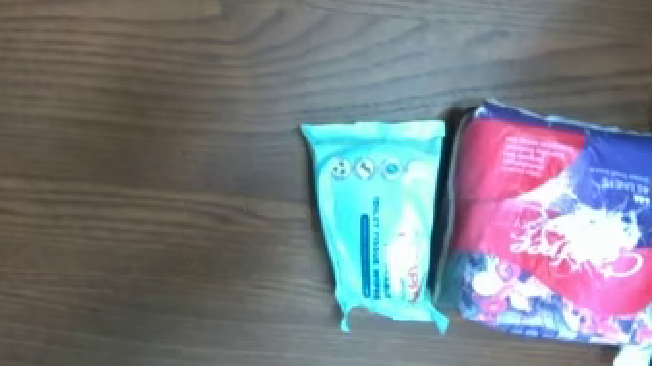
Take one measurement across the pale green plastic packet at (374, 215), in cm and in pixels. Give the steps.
Actual size ≈ 11.5 cm
Edges: (373, 122), (377, 311)
Size in the image = sqrt((377 - 373)^2 + (311 - 122)^2) = 189 px
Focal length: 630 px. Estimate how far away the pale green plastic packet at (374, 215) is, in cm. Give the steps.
Depth = focal length * actual size / size in the image = 630 * 11.5 / 189 = 38.3 cm
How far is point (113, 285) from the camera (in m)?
0.397
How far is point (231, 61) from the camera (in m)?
0.402
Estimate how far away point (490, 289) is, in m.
0.348
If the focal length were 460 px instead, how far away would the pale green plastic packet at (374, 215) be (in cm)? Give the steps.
Depth = focal length * actual size / size in the image = 460 * 11.5 / 189 = 28.0 cm
